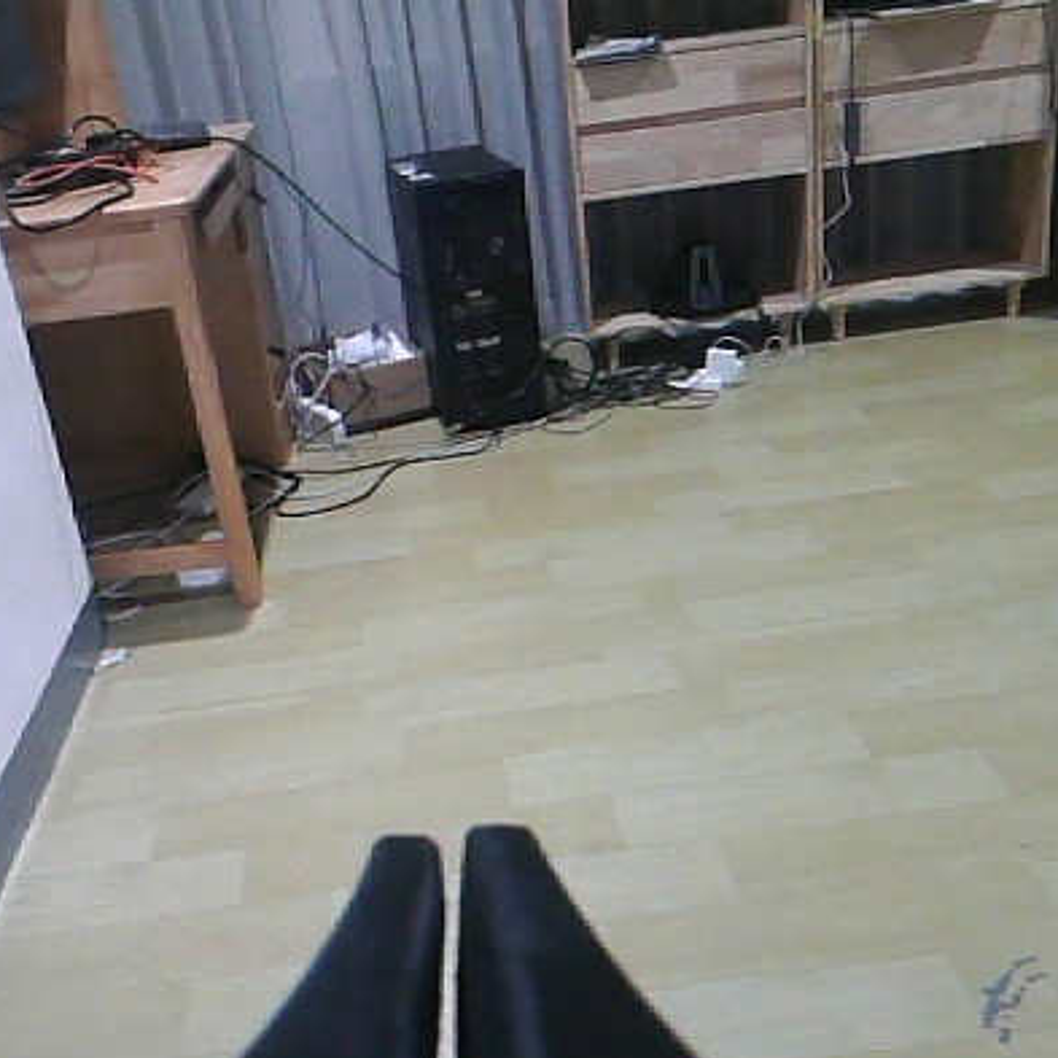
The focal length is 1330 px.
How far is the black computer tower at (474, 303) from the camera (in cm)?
311.6
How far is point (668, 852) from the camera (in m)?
1.61
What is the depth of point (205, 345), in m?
2.25
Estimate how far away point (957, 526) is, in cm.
236.8
